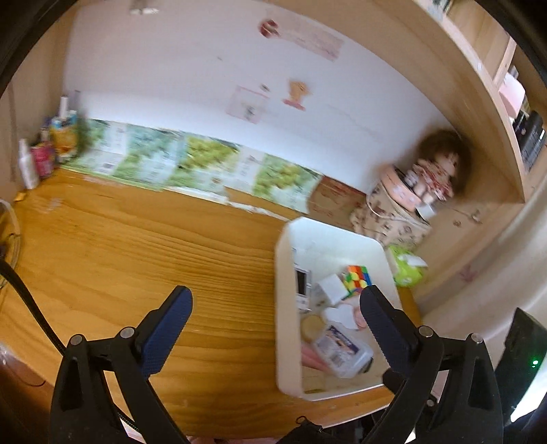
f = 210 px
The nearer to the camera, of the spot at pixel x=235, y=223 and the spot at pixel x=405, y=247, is the spot at pixel x=235, y=223.
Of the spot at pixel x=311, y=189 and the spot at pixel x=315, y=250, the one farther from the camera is the spot at pixel x=311, y=189.
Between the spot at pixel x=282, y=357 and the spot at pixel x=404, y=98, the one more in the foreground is the spot at pixel x=282, y=357.
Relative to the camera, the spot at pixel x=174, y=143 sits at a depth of forty-four centimetres.
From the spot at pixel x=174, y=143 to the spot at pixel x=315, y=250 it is forty-two centimetres.
